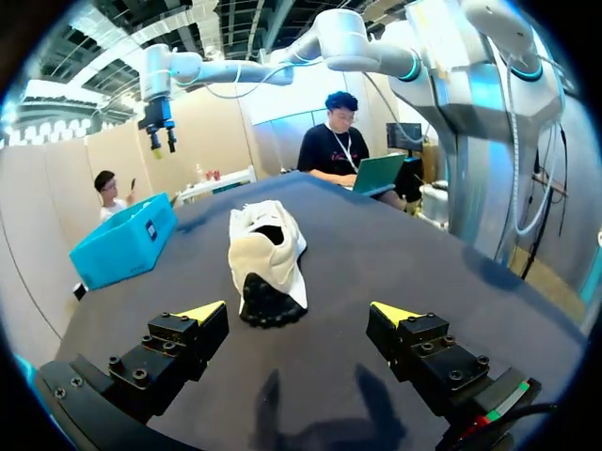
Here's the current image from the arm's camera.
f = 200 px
Query: Hey, which is nearer the camera, pixel 340,78 or pixel 284,136? Tell me briefly.
Result: Going with pixel 340,78.
Query: How far is pixel 324,343 from where the picture was taken? Tell me briefly.
Result: 0.20 m from the camera.
Query: What is the distance between the camera and pixel 265,171? Tell me briefly.
Result: About 2.32 m from the camera.
Query: does the camera sit more than 1 m from pixel 434,210
Write 1 for yes and 0 for no.
Result: 1
Query: Report the depth value at pixel 254,117. Tell me briefly.
Result: Close to 1.84 m.
Query: Report the point-to-point distance between pixel 324,343 and pixel 284,136. Tell me briefly.
Result: roughly 2.24 m
Query: What distance separates pixel 329,348 from the camera? Answer in a sentence.
Result: I'd say 0.19 m.
